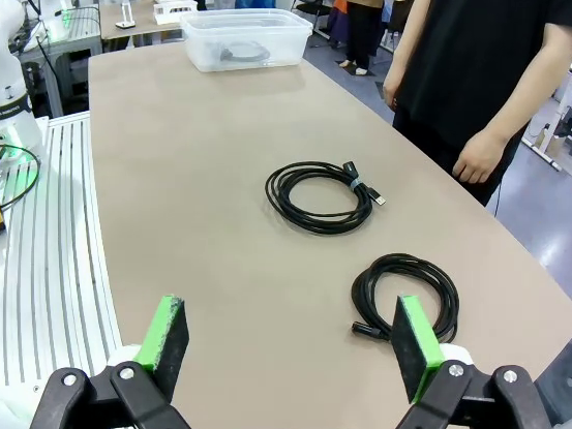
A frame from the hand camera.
Which of these is closer to the viewer: the point at x=537, y=195 or the point at x=282, y=174?
point at x=282, y=174
whats closer to the camera the point at x=270, y=102 or the point at x=174, y=209
point at x=174, y=209
Give the depth of the point at x=318, y=203 relative to the camera. (in millimeters) Number only.
562
Is the point at x=357, y=377 farther from the camera than the point at x=234, y=185, or is it the other way around?
point at x=234, y=185
Find the real distance, not the image one, between the point at x=234, y=185 and the point at x=357, y=377. (in millimeters) Number only.
338
I'm wondering how far the point at x=174, y=209 is from the point at x=282, y=174. (in millimeters) Number only.
185
